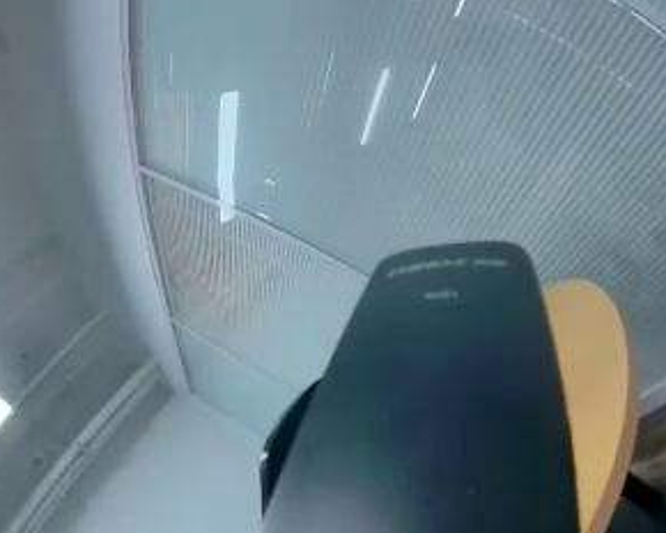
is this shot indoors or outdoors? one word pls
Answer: Indoors
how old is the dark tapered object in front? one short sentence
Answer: The photo can't tell me how old it is.
How far apart are the spot at pixel (120, 283) and the spot @ (426, 483) in real space, point to point?
Answer: 6.9 ft.
Determine whether the spot @ (426, 483) or the spot at pixel (189, 456) is closer to the camera.
Answer: The spot @ (426, 483).
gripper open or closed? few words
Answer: Can't tell from this view
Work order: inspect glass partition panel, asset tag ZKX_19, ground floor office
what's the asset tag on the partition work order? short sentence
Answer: The asset tag is ZKX_19.
